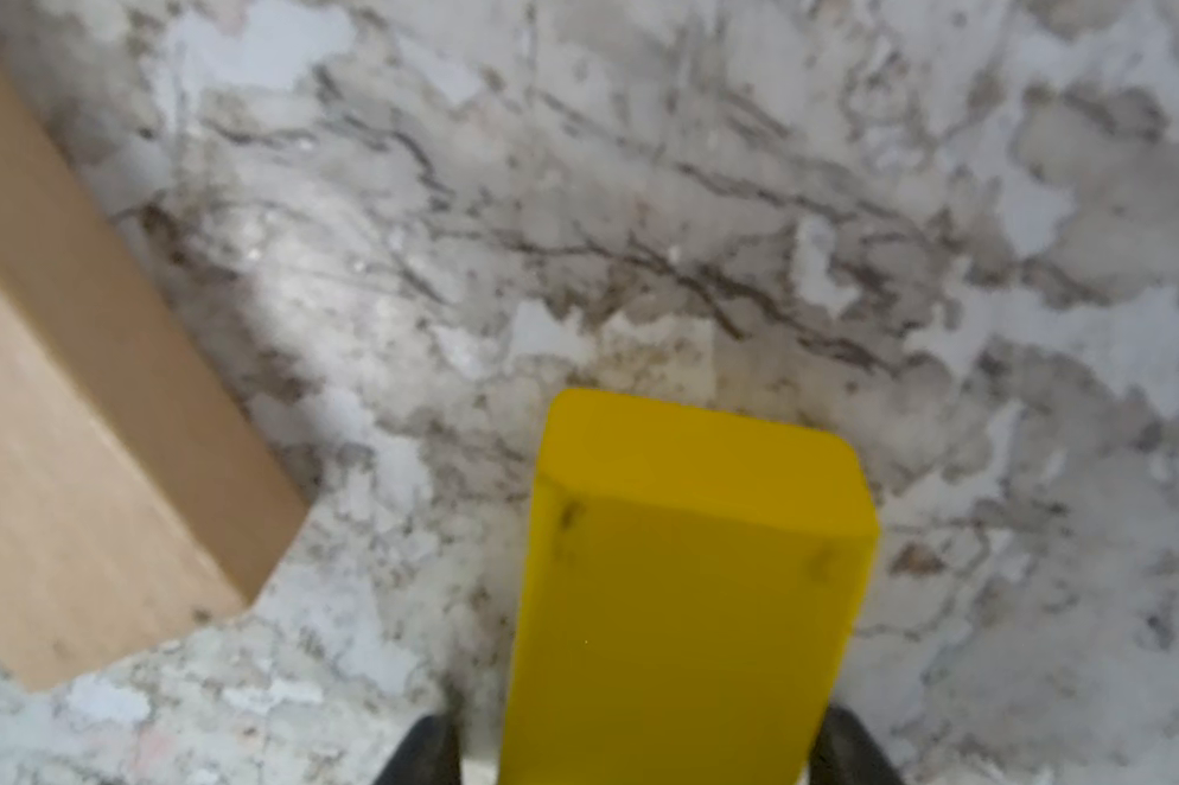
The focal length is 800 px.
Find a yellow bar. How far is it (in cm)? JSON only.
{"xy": [703, 517], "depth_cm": 6.8}
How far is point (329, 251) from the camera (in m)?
0.075
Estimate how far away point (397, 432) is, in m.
0.083
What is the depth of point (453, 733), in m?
0.093
